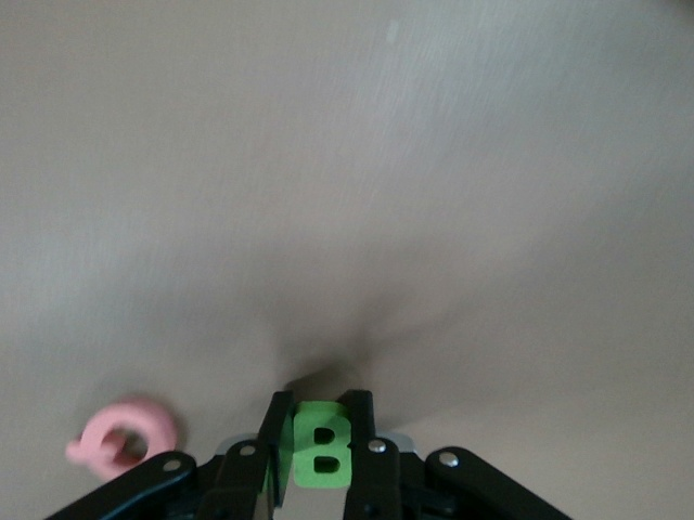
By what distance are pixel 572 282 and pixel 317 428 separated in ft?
0.35

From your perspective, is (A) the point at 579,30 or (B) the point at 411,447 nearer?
(A) the point at 579,30

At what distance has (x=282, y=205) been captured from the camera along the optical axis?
0.15 meters

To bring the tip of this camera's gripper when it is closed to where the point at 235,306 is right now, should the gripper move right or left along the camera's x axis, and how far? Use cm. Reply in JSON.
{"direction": "left", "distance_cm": 3.1}

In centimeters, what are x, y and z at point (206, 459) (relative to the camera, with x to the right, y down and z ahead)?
(-5.7, 7.9, 16.6)

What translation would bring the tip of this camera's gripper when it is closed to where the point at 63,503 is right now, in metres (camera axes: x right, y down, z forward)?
(-0.107, 0.040, 0.007)

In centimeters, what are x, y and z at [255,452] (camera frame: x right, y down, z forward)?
(-2.6, 5.2, 11.5)

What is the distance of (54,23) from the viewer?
0.14m

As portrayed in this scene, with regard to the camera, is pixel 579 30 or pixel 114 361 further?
pixel 114 361

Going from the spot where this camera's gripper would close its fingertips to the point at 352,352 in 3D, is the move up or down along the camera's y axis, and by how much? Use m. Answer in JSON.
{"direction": "up", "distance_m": 0.026}

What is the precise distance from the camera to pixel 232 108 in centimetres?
14.3

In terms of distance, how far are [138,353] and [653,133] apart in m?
0.20

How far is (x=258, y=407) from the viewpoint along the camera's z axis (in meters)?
0.16

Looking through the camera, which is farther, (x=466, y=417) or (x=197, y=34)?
(x=466, y=417)

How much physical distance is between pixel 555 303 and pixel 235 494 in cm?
12.3

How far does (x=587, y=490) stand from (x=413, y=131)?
0.510ft

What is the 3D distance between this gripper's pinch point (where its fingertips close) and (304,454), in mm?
18

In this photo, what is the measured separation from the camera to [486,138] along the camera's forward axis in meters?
0.14

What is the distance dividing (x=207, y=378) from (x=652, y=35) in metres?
0.20

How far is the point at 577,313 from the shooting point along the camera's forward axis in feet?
0.50

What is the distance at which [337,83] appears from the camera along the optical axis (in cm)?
14.2

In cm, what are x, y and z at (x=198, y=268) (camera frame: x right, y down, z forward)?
(-5.5, 0.2, 15.3)

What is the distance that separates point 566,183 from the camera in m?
0.15

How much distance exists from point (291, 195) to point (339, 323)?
5.0 centimetres

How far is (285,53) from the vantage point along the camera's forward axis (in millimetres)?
140
